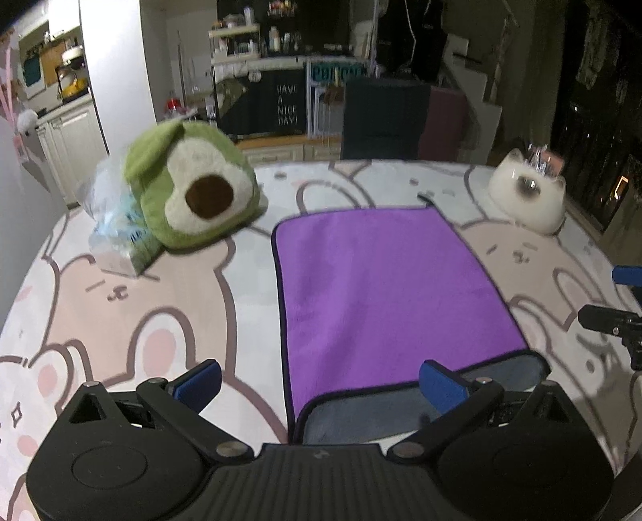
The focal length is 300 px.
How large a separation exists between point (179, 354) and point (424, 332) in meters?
0.268

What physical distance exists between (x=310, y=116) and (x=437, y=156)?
3.045 ft

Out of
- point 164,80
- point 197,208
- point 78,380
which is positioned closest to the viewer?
point 78,380

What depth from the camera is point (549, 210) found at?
1.363 feet

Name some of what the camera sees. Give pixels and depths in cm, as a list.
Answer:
- white cat-shaped jar [530, 198]: 43.0 cm
- purple towel [381, 288]: 35.2 cm
- dark chair [383, 120]: 105.5 cm
- plastic bag [112, 224]: 32.1 cm
- green avocado plush [193, 192]: 35.2 cm
- bunny-print table [153, 305]: 33.4 cm

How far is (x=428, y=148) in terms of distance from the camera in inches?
70.27

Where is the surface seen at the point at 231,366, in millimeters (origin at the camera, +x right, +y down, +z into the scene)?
(-89, 74, 288)

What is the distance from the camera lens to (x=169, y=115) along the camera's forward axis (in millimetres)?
1609

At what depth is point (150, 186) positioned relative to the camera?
331 millimetres

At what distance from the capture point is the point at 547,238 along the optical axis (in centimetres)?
45.2

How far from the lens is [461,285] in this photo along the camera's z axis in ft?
1.186

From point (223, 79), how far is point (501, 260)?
1.952 m

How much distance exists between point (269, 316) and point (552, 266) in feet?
1.538

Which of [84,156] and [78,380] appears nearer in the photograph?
[78,380]

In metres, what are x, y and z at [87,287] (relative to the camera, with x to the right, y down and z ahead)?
(-0.347, -0.008, 0.349)

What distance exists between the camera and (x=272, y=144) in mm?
1859

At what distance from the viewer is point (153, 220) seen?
344mm

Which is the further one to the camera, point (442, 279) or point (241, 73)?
point (241, 73)
